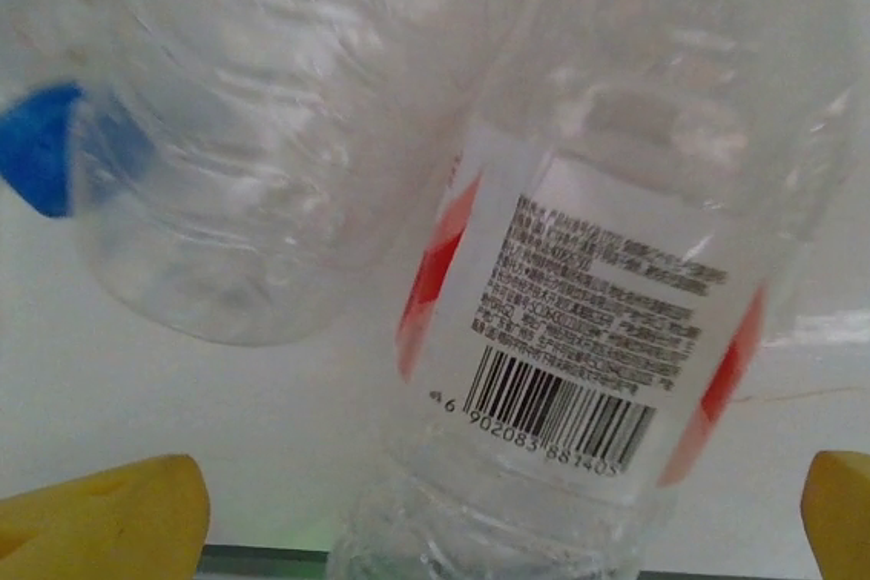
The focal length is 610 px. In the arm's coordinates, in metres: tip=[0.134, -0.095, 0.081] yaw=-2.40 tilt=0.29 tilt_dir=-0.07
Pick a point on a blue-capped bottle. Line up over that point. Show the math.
Blue-capped bottle: pixel (230, 154)
Going straight down, the gripper lands at: (507, 468)
Offset right in the image: about -0.081 m
Offset up in the image: about 0.047 m
Image right, in the arm's axes = (cos(yaw), sin(yaw)) = (cos(-2.40), sin(-2.40)) = (-0.737, -0.675)
Image up, in the arm's axes = (-sin(yaw), cos(yaw)) = (0.675, -0.737)
Move = offset right * image right + offset up * image up = -0.081 * (-0.737, -0.675) + 0.047 * (0.675, -0.737) = (0.091, 0.020) m
Goal = tip + move = (0.134, -0.095) + (0.091, 0.020) = (0.225, -0.075) m
Distance to move = sqrt(0.091^2 + 0.020^2) = 0.093 m
Lined up before moving (within 0.02 m)? 0.093 >= 0.02, so no
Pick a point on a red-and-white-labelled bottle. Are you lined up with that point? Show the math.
Red-and-white-labelled bottle: pixel (599, 307)
Going straight down, the gripper lands at: (507, 468)
Offset right in the image: about 0.014 m
Offset up in the image: about 0.028 m
Image right, in the arm's axes = (cos(yaw), sin(yaw)) = (cos(-2.40), sin(-2.40)) = (-0.737, -0.675)
Image up, in the arm's axes = (-sin(yaw), cos(yaw)) = (0.675, -0.737)
Move = offset right * image right + offset up * image up = 0.014 * (-0.737, -0.675) + 0.028 * (0.675, -0.737) = (0.009, -0.030) m
Goal = tip + move = (0.134, -0.095) + (0.009, -0.030) = (0.143, -0.125) m
Distance to move = sqrt(0.009^2 + (-0.030)^2) = 0.031 m
Lined up (within 0.02 m)? 0.031 >= 0.02, so no
